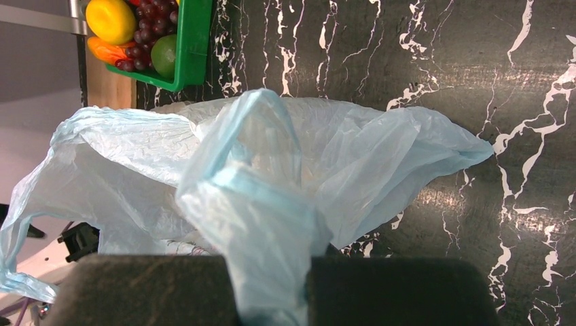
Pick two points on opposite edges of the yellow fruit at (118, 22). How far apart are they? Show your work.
Actual size ≈ 7.5 cm
Endpoints: (87, 22), (136, 22)
Size in pixels = 136 − 87 = 49 px
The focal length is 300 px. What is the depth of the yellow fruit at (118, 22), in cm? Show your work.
Depth = focal length × actual size / size in pixels = 300 × 7.5 / 49 = 45.9 cm
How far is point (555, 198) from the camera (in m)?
0.26
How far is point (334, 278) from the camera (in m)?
0.03
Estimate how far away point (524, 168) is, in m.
0.27
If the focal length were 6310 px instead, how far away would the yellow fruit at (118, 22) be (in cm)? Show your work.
Depth = focal length × actual size / size in pixels = 6310 × 7.5 / 49 = 965.8 cm
